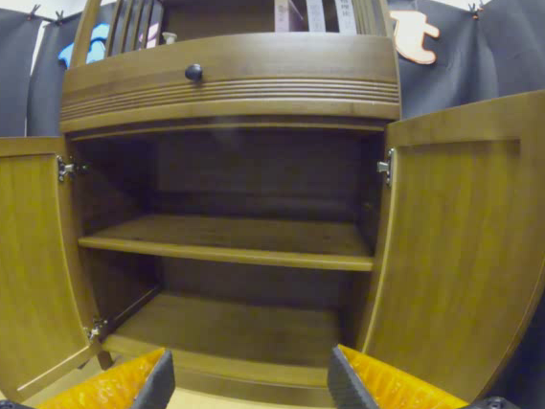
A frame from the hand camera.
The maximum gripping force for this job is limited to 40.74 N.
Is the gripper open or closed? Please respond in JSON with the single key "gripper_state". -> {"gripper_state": "open"}
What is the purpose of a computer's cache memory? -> Cache memory stores frequently used data and instructions so that the processor can access them quickly.
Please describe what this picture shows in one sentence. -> The picture shows a wooden cabinet with its two lower doors standing open and its shelves bare, viewed from between the orange-tipped fingers of a gripper.
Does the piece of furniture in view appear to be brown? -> Yes, the furniture is brown.
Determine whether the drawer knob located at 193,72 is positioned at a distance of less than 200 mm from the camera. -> No.
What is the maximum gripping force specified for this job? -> The maximum gripping force specified for this job is 40.74 N.
